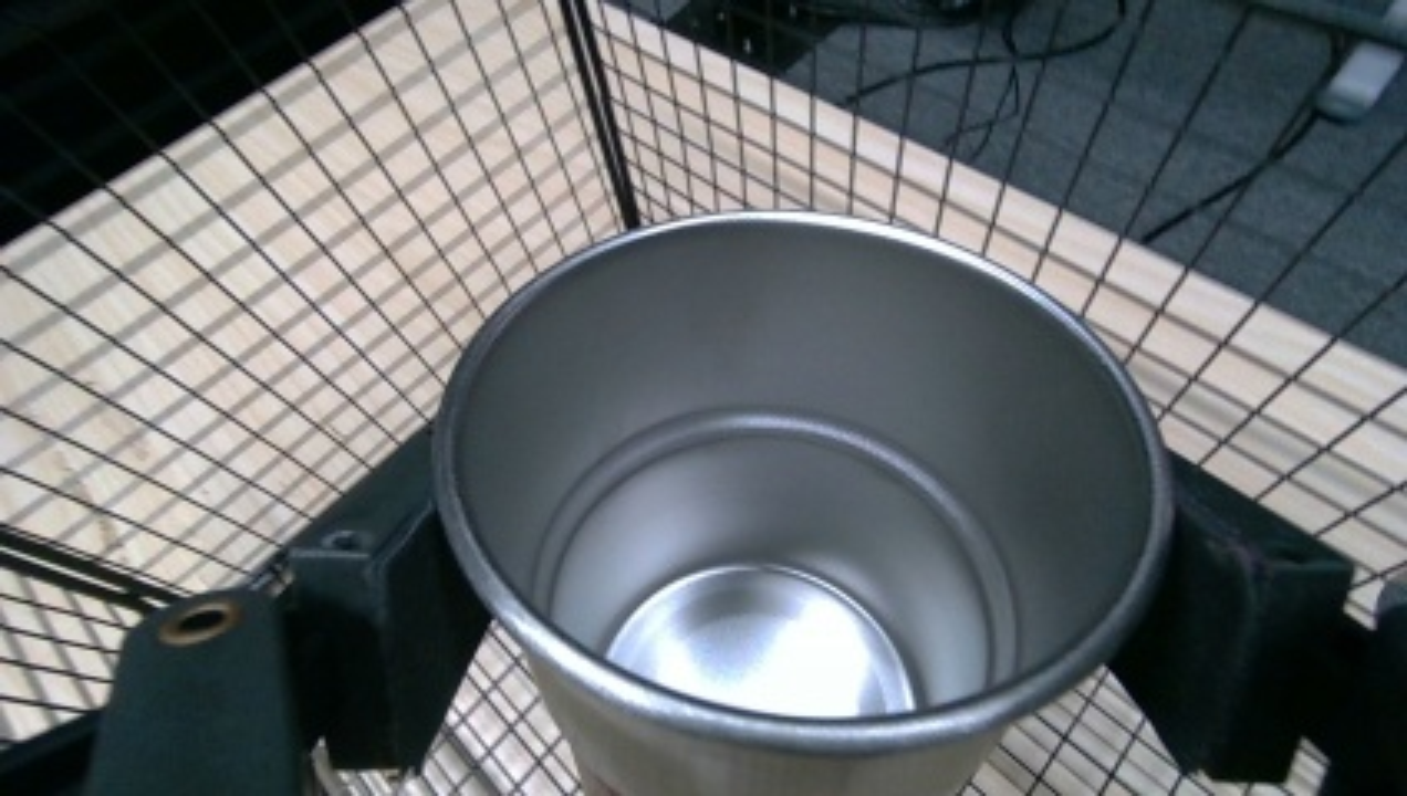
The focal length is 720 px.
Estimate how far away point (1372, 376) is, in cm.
23.9
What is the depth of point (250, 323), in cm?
31.2
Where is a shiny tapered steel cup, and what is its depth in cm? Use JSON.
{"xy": [804, 489], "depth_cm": 13.4}
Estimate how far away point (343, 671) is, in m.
0.07
